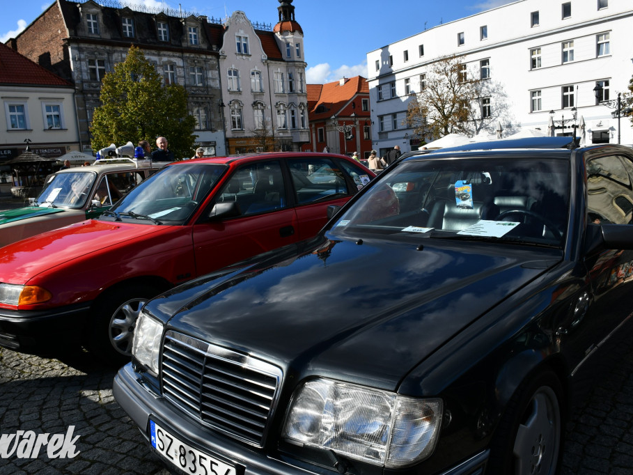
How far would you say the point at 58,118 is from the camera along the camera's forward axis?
3860 centimetres

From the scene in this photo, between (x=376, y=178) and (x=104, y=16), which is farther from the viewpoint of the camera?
(x=104, y=16)

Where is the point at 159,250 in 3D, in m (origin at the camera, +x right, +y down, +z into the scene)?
(-1.31, 0.11, 4.22)

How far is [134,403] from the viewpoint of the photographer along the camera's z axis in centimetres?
235

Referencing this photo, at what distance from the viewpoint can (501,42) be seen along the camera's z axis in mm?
47817

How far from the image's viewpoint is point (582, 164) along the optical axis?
2787 mm

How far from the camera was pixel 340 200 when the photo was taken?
5.80 metres

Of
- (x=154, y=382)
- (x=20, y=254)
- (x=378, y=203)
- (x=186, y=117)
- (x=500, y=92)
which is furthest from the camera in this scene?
(x=500, y=92)

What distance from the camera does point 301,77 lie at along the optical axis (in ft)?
179

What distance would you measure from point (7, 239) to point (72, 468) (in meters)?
3.99

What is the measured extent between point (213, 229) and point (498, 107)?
49.4m

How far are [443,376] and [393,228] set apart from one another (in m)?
1.61

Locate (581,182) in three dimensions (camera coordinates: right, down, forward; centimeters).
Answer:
(143, -30, 270)

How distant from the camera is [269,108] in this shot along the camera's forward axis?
5252 centimetres

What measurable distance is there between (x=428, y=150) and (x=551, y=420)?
217 cm

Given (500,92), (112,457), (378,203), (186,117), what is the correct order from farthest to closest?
(500,92), (186,117), (378,203), (112,457)

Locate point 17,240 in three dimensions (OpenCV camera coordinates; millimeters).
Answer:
(-3571, 38, 6070)

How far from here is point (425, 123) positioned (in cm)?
5127

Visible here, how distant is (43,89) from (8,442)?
1602 inches

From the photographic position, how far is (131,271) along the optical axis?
4.04 meters

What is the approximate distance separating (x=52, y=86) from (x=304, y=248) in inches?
1631

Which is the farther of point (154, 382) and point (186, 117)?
point (186, 117)

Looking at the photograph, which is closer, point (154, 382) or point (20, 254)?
point (154, 382)
